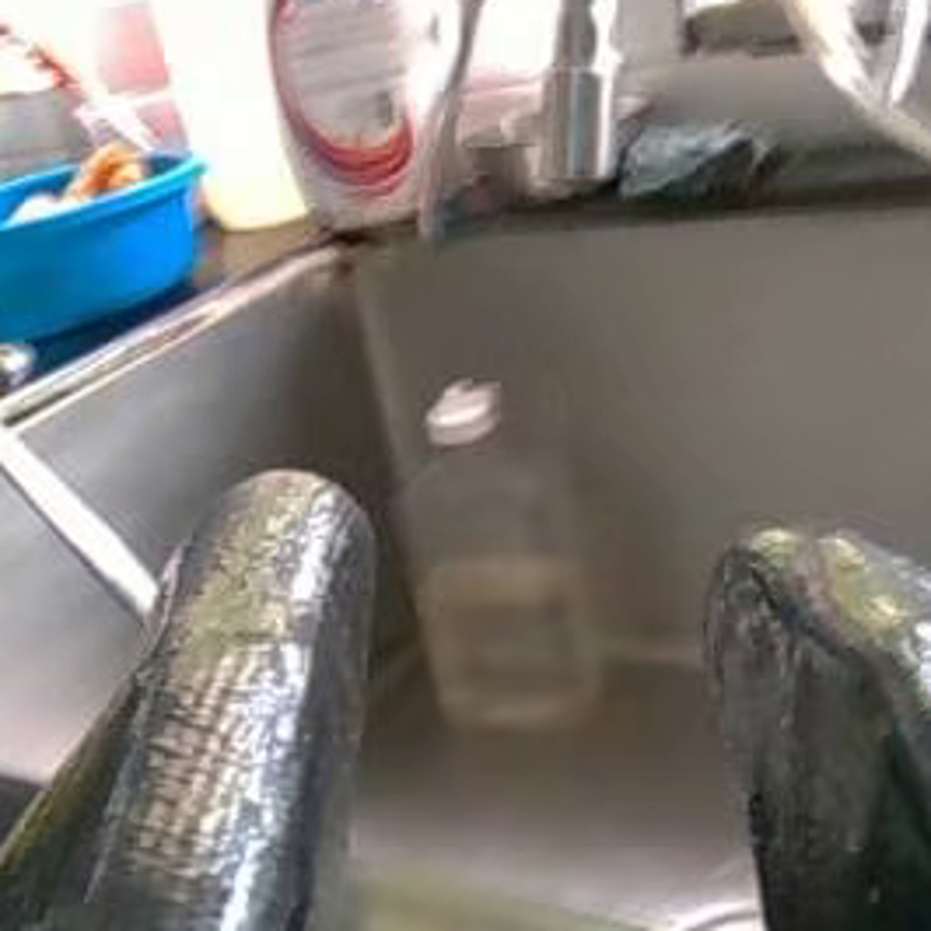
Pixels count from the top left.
Input: Would you say the bottle at column 509, row 635 is wider than 5 cm? Yes or no?
Output: yes
Input: Can you tell how far the bottle at column 509, row 635 is from the camera?
Output: Somewhere near 64.0 cm.
Input: Please tell me how long the bottle at column 509, row 635 is.
Output: Roughly 16.3 cm at its longest.
